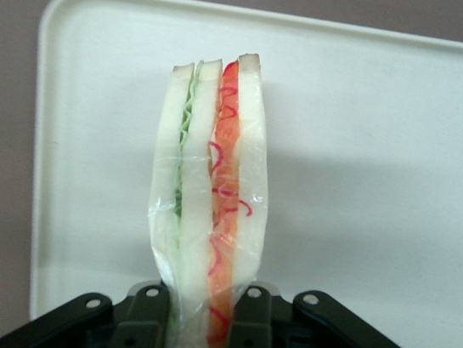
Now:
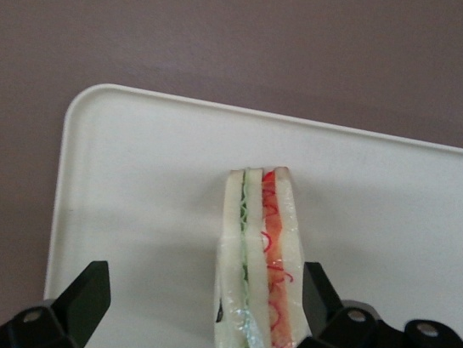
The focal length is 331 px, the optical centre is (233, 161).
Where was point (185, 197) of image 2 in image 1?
hidden
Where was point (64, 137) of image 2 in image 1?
[40, 53]
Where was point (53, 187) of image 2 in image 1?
[32, 117]
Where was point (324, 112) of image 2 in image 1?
[343, 16]
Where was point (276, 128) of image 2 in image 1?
[288, 36]
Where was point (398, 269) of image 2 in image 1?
[426, 197]
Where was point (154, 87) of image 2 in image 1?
out of view
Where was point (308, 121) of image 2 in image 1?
[325, 26]
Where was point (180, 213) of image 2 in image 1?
hidden
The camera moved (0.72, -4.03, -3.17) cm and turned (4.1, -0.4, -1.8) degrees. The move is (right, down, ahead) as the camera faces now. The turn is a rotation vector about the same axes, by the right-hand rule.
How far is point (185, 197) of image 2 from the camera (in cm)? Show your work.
In image 1: hidden, so can't triangulate
Depth by eye ≈ 26.3 cm
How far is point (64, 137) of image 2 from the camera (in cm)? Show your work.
In image 1: (40, 53)
Lens distortion: small
Corrected for the turn = (40, 53) rotated by (-4.1, 0.4, 1.8) degrees = (50, 73)
Parallax in y = 73 - 137 = -64 px
Pixels from centre = 73 - 161 = -88 px
Depth = (focal length · move down - pixels from centre · move ahead) / parallax = (331 · (-4.03) - (-88) · (-3.17)) / (-64) = (-1333.93 - 278.96) / (-64) = -1612.89 / (-64) = 25.2 cm
